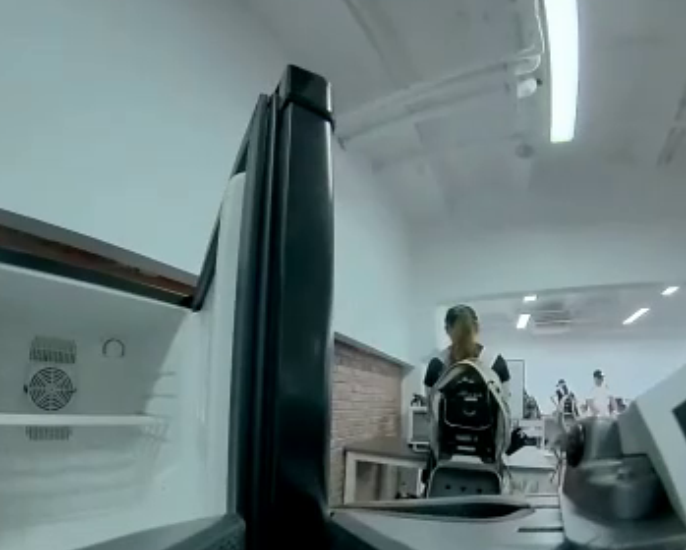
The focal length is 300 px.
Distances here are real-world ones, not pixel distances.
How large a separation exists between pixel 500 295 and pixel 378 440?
1823mm

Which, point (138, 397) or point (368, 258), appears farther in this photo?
point (368, 258)

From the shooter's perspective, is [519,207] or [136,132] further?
[519,207]

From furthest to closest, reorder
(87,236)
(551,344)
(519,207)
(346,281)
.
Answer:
(551,344)
(519,207)
(346,281)
(87,236)

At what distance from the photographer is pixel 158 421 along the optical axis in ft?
1.494

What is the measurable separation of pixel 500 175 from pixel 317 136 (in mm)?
3280

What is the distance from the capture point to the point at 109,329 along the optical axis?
0.481m

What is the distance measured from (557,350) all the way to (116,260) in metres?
4.929

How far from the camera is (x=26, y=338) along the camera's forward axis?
0.349 meters

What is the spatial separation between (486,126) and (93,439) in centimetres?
285.9

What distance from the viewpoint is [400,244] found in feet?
9.996

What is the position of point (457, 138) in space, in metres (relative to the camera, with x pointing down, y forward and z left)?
(-1.124, 2.443, -0.920)

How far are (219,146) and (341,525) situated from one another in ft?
4.141

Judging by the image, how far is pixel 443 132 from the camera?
2.431 meters

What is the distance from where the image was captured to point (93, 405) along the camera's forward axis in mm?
412

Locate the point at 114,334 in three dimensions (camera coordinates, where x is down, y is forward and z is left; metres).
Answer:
(0.099, 0.503, 0.471)

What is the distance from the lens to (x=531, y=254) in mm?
2824

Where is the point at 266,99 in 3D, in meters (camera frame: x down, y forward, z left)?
(-0.088, 0.142, 0.034)

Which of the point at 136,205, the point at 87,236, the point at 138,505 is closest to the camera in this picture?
the point at 138,505

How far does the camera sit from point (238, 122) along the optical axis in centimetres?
122.7

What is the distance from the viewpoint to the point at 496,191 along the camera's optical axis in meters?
3.170

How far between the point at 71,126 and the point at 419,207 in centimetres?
313.3

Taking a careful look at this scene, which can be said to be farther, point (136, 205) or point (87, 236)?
point (136, 205)
